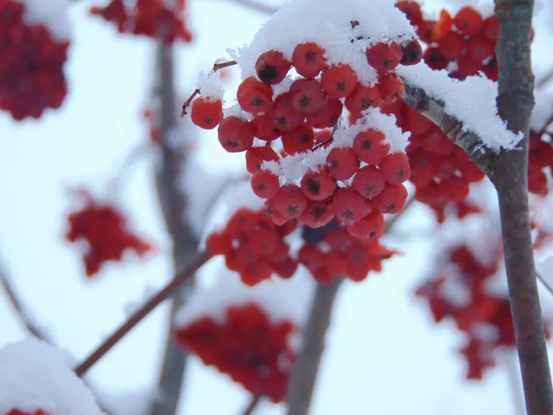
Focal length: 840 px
greater camera distance (the snow on branch at x=461, y=111, the berry stem at x=142, y=313): The berry stem.
depth reading for the berry cluster at x=307, y=118: 21 cm.
point x=17, y=3 depth value: 34 cm.
